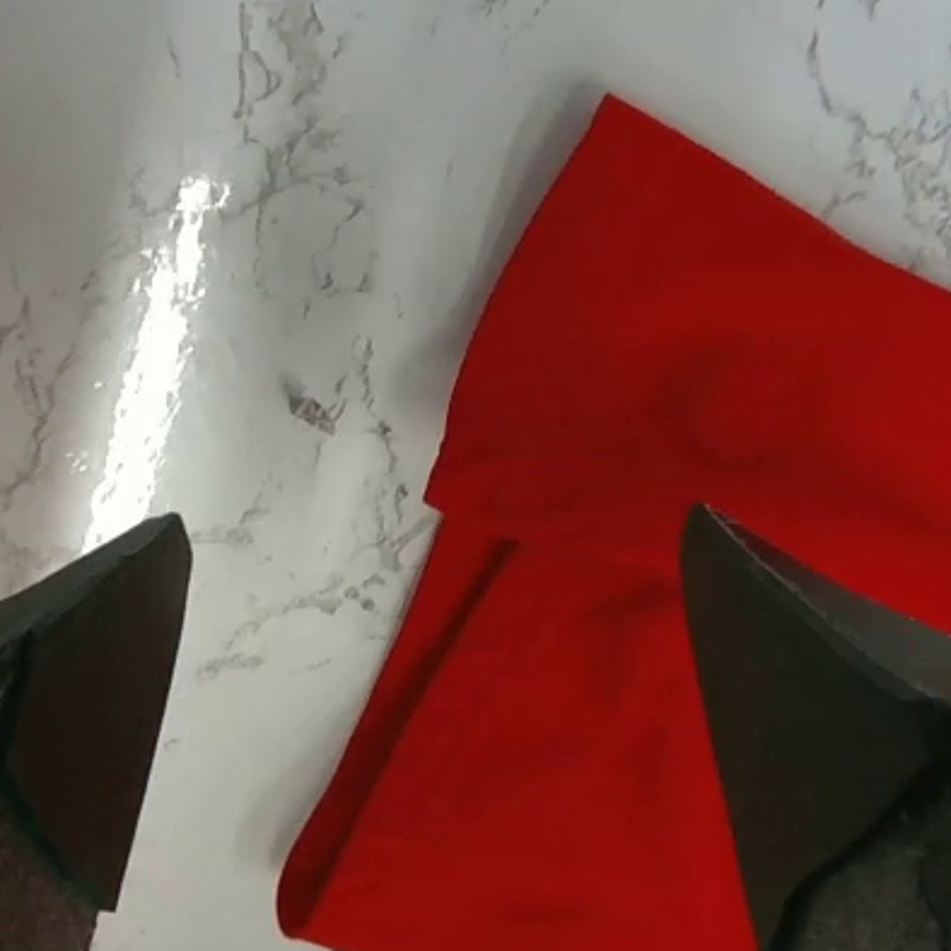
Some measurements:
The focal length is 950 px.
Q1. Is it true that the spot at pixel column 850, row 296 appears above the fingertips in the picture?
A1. yes

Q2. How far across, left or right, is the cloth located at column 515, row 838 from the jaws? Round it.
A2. right: 2 cm

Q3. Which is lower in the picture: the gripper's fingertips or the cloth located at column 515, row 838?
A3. the cloth located at column 515, row 838

